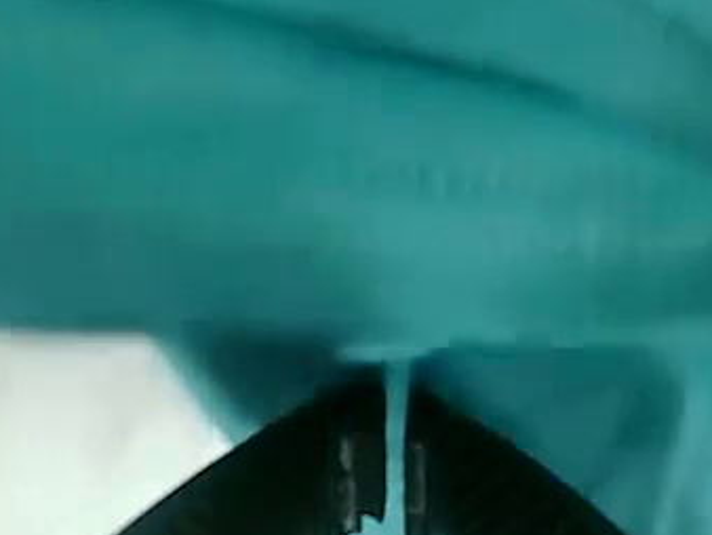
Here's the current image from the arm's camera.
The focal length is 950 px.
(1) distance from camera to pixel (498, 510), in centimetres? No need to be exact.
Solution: 10 centimeters.
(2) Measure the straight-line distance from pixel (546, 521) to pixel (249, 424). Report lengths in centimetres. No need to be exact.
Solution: 5 centimeters.
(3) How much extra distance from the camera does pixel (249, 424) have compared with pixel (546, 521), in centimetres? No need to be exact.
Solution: 4 centimeters.
